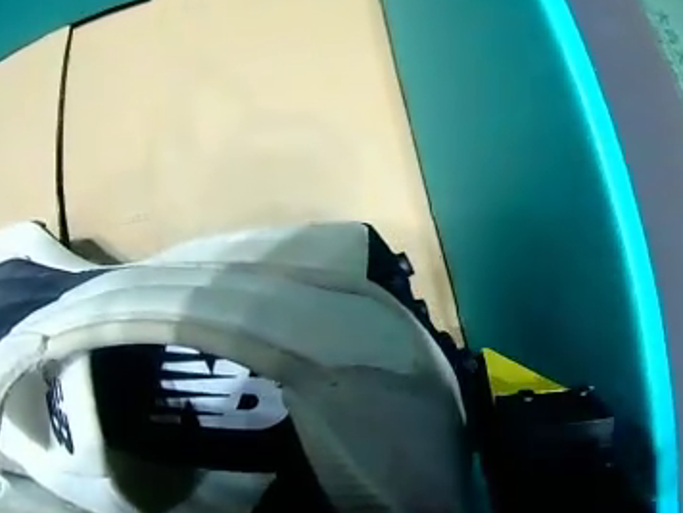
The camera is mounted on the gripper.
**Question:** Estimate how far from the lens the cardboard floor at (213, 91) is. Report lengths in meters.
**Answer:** About 0.202 meters from the camera.

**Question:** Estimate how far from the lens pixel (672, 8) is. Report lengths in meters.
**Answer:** About 1.044 meters from the camera.

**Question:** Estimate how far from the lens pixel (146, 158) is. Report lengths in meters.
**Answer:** About 0.200 meters from the camera.

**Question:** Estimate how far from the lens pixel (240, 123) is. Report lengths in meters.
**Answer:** About 0.201 meters from the camera.

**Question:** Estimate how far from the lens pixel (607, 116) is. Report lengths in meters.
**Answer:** About 0.070 meters from the camera.

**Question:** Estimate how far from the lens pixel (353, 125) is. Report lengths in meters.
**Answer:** About 0.203 meters from the camera.

